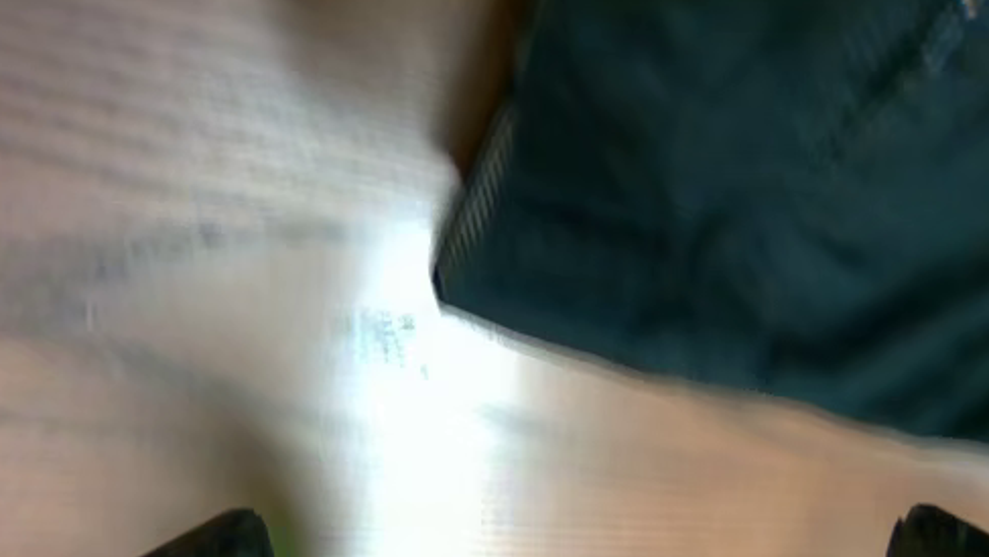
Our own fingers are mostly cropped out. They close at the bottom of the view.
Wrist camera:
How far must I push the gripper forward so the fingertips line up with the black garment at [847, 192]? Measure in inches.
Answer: Approx. 4.3 inches.
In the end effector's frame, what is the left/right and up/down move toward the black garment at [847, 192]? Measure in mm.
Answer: Go 74 millimetres to the right and 20 millimetres up.
